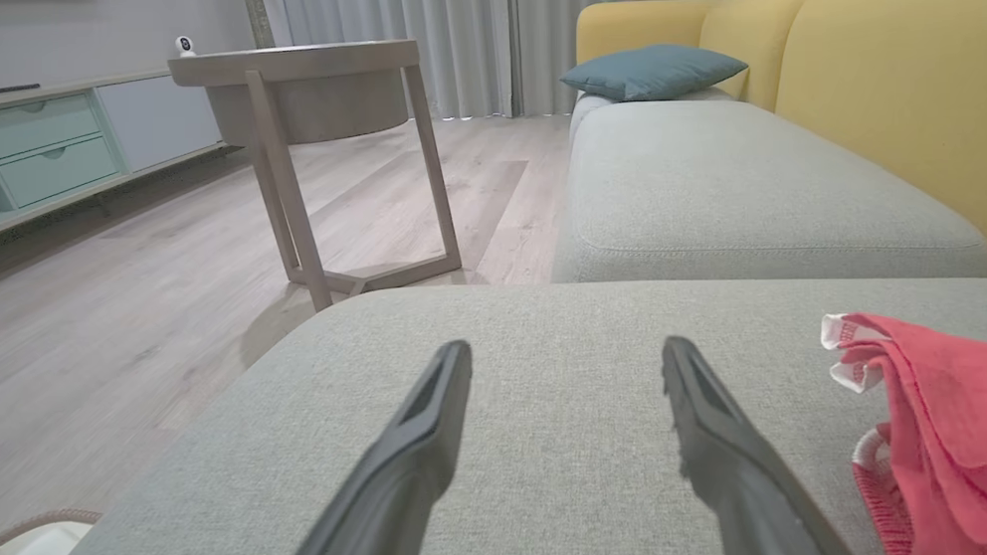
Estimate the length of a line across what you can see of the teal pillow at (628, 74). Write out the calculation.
Actual span ≈ 64.3 cm
Edges: (561, 81), (746, 64)
Span in pixels = √((746 − 561)² + (81 − 64)²) = 186 px
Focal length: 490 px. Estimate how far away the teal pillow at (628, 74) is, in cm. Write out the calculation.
Distance from the camera = focal length × actual span ÷ span in pixels = 490 × 64.3 ÷ 186 = 169.4 cm
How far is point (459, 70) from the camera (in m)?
3.46
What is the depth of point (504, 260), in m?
1.39
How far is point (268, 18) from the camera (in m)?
2.79
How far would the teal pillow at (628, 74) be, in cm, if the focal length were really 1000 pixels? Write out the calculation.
Distance from the camera = focal length × actual span ÷ span in pixels = 1000 × 64.3 ÷ 186 = 345.7 cm
